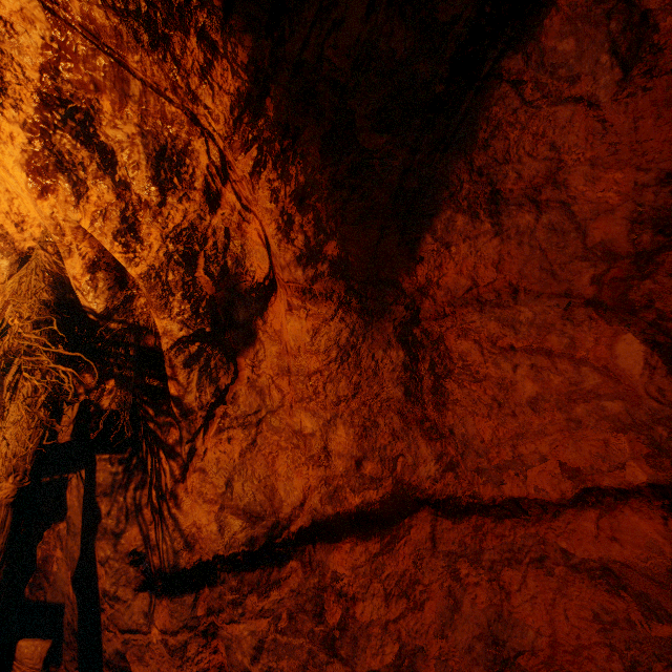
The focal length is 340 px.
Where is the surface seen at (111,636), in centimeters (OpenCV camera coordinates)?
(-142, 190, 212)

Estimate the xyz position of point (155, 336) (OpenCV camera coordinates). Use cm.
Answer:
(-109, 0, 204)

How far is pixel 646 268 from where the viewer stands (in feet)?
4.33

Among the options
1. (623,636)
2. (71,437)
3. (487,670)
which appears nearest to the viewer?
(623,636)

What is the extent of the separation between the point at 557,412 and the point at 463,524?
64cm

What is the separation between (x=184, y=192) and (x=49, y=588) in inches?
130

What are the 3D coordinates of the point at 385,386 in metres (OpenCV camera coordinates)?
(0.25, 0.25, 1.66)

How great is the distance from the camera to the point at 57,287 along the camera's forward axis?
6.91 feet

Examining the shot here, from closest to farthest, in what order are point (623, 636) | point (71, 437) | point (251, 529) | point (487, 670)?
point (623, 636), point (487, 670), point (251, 529), point (71, 437)

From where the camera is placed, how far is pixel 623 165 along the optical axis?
1.45 meters

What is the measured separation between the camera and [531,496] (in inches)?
55.8

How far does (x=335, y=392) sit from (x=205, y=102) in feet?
4.50

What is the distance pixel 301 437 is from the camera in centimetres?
176

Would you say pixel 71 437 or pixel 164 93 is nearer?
pixel 164 93

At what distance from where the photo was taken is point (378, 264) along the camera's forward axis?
5.64 feet

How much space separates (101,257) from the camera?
1.92 metres

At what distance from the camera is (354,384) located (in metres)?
1.65

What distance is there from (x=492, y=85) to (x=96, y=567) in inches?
145

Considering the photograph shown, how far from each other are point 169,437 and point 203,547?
0.63m

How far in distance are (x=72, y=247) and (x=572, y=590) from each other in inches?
112

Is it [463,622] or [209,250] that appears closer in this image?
[463,622]

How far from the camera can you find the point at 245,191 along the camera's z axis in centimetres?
168

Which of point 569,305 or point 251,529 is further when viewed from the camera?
point 251,529
